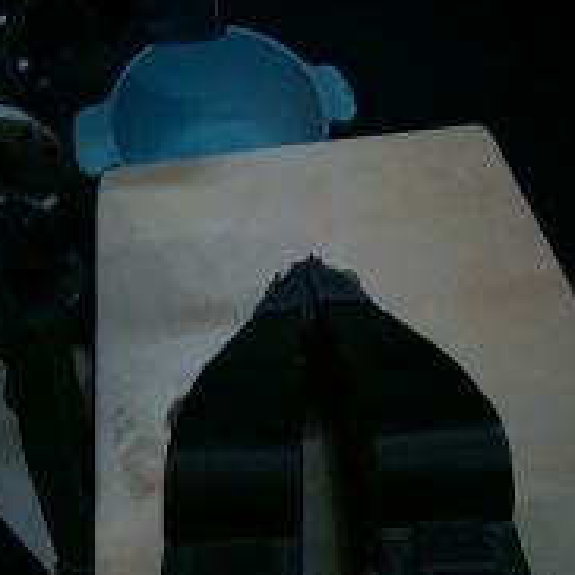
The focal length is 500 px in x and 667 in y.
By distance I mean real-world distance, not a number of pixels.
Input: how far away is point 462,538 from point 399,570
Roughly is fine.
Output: 10 mm
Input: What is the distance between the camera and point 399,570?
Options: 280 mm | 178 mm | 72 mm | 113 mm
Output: 72 mm
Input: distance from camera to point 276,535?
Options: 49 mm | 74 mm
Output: 74 mm
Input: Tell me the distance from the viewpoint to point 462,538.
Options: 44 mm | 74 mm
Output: 74 mm
